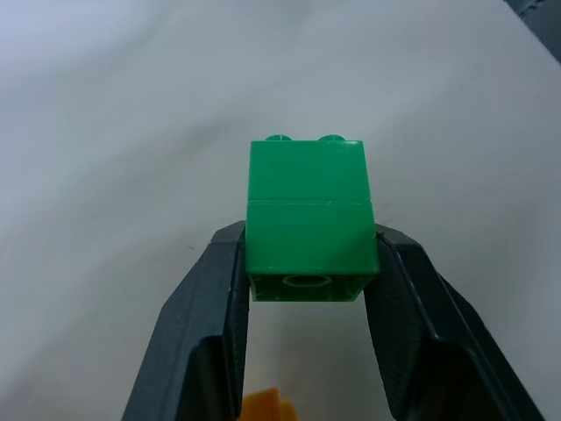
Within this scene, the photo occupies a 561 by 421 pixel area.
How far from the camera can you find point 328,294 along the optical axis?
90mm

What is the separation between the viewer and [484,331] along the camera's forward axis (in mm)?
63

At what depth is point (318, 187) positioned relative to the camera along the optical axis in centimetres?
8.9

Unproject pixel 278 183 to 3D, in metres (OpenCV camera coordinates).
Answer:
(-0.001, -0.007, 0.090)

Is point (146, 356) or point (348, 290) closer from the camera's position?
point (146, 356)

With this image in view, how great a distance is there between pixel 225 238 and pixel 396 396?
0.049 m

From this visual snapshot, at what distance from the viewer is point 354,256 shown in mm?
80

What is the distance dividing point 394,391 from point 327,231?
0.037 metres

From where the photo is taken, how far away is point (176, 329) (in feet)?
0.202

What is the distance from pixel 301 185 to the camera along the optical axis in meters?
0.089

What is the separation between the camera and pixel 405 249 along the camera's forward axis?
0.246 ft

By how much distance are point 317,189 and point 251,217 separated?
19mm

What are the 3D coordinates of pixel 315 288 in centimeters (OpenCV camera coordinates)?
(0.9, 2.0, 8.8)

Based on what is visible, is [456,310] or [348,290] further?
[348,290]

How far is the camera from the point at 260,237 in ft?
0.271

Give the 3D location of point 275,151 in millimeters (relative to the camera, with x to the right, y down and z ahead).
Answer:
(-1, -17, 95)

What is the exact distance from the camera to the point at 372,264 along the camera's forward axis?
0.080 metres

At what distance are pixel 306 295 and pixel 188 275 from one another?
0.034m

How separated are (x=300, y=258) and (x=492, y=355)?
41 mm

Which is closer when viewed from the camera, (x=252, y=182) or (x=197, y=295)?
(x=197, y=295)
